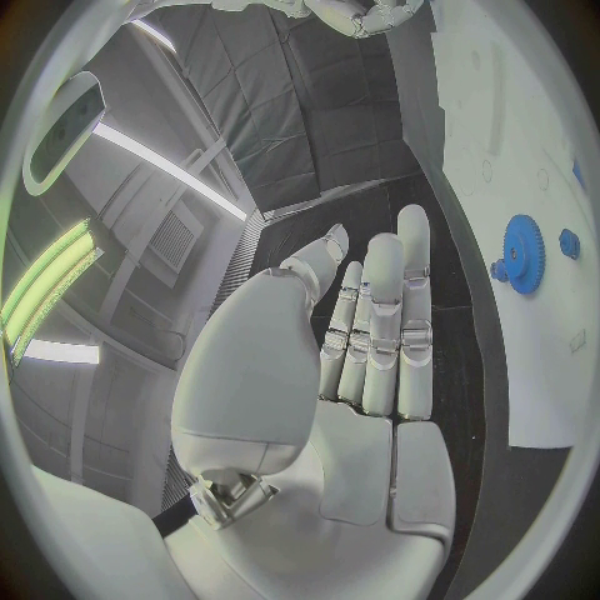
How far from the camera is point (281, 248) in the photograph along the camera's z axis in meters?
1.128

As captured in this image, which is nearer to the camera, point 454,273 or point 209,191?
point 454,273

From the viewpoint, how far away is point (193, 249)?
1.511 m

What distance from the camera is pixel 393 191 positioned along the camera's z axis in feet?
2.877

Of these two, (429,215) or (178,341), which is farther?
(178,341)

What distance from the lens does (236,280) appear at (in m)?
1.236

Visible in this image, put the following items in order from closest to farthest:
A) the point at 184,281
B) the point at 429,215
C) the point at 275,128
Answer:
the point at 429,215 → the point at 275,128 → the point at 184,281

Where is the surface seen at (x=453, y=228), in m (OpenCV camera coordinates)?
(0.291, -0.115, 0.245)

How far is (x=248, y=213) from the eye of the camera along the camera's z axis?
72.06 inches

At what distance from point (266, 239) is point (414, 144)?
110.9cm

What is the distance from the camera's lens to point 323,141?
893mm

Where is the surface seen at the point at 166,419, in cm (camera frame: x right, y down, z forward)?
(-103.3, 71.0, 92.3)

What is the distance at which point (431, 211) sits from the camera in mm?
697

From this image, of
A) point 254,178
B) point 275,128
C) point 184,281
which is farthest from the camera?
point 184,281

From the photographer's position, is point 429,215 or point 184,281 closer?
point 429,215

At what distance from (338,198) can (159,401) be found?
1.849m

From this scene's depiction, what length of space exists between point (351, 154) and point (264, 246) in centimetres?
81.7

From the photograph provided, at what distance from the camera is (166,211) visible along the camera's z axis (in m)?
1.185

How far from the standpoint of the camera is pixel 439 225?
0.651 metres

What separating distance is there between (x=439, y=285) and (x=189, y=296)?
188.3 centimetres

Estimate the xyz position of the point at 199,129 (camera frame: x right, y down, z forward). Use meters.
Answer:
(-1.338, -1.771, 1.510)

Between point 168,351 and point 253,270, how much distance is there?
947 mm

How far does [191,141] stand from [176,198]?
785 millimetres
